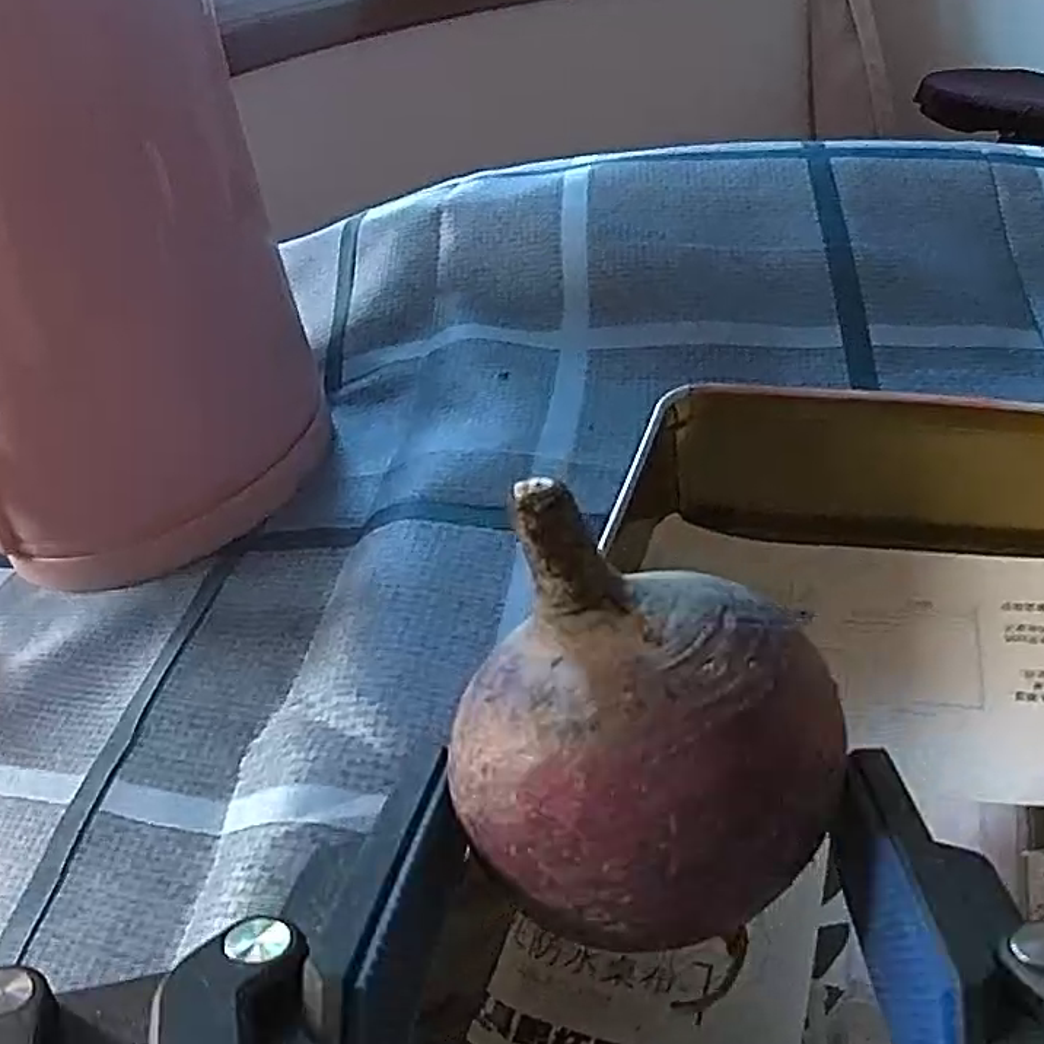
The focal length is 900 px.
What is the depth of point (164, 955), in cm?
14.7
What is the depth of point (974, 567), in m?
0.224
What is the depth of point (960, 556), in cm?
22.7
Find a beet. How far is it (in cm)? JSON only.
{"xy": [642, 770], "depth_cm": 9.0}
